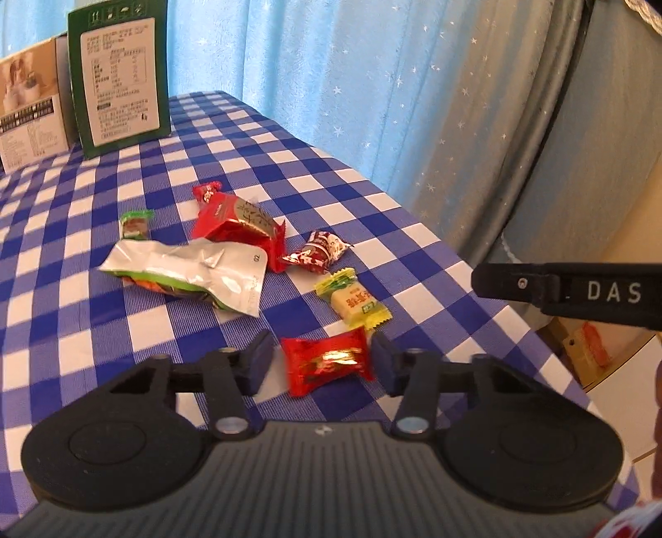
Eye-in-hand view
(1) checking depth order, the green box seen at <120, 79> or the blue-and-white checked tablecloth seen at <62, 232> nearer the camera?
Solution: blue-and-white checked tablecloth
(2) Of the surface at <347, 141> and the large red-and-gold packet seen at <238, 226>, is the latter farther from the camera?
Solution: nope
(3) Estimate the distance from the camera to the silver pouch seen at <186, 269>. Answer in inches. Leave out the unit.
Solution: 6.8
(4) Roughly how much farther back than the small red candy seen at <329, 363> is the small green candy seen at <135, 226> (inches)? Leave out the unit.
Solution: 2.4
